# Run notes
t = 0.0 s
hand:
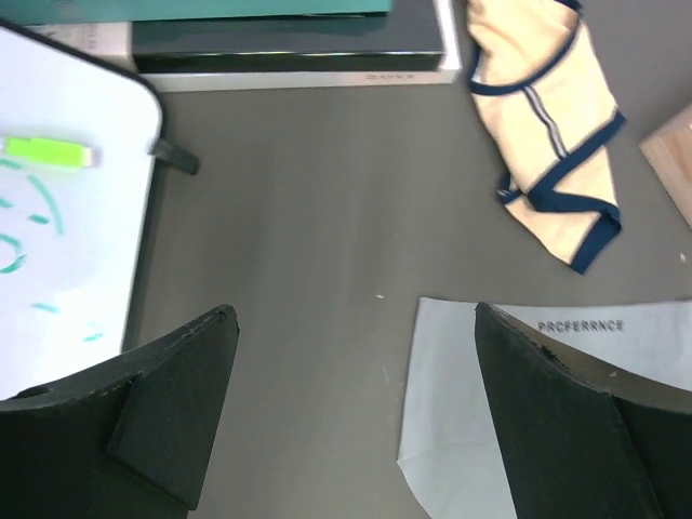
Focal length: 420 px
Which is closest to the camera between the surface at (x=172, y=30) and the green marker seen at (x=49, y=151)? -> green marker seen at (x=49, y=151)
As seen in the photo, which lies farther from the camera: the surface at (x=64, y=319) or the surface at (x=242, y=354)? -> surface at (x=242, y=354)
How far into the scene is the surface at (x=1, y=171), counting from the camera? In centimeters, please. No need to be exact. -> 23
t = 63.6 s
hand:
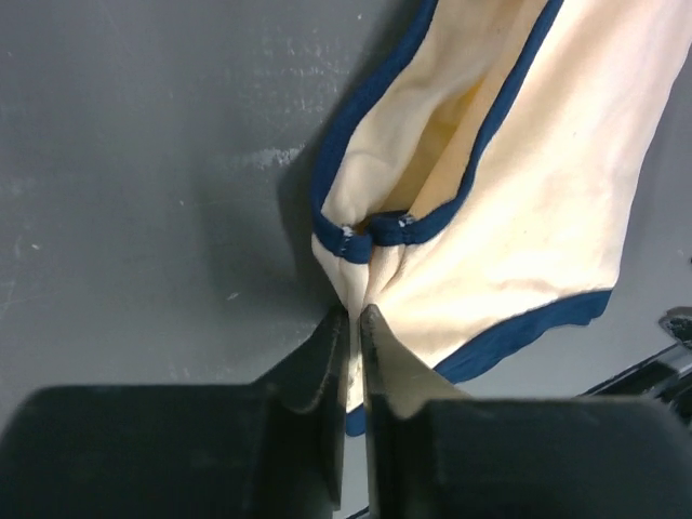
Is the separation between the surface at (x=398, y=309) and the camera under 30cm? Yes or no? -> Yes
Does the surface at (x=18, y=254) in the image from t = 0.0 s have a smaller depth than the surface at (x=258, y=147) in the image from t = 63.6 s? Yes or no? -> No
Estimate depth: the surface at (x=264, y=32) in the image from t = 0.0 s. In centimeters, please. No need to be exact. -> 28
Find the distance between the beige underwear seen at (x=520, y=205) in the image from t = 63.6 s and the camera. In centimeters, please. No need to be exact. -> 17
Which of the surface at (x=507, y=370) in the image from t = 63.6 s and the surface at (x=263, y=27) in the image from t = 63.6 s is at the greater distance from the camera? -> surface at (x=507, y=370) in the image from t = 63.6 s
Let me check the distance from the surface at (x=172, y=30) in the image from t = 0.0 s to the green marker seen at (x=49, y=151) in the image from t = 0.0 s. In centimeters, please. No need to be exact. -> 11
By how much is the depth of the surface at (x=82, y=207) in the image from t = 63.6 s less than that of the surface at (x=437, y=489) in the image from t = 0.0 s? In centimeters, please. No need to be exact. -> 23
